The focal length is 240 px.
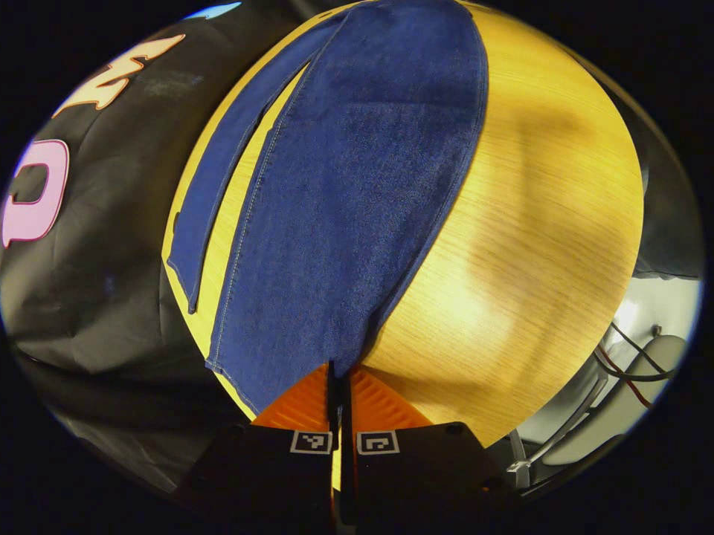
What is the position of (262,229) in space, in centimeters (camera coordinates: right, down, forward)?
(-8.4, -3.8, 19.8)

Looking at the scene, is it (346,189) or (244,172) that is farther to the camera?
(244,172)

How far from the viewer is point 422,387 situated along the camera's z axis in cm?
11.5

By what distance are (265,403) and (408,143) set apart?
0.887 ft

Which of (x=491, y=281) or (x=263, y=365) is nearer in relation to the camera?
(x=491, y=281)

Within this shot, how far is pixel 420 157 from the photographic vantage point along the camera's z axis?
0.12 meters

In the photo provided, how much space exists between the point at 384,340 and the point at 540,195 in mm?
124

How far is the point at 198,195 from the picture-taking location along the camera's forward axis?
12.32 inches

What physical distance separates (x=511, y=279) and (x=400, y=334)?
2.66 inches

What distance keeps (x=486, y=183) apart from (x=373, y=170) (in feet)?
0.22

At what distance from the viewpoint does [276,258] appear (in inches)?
7.26

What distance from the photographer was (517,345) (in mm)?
90

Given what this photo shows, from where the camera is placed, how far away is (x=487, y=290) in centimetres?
10.2

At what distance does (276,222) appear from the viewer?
188 mm

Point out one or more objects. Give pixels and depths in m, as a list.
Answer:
- jeans (346, 193): 0.146 m

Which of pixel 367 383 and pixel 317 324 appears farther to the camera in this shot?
pixel 317 324

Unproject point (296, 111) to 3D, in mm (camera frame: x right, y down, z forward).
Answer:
(-60, -184, 190)

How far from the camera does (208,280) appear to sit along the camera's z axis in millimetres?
271
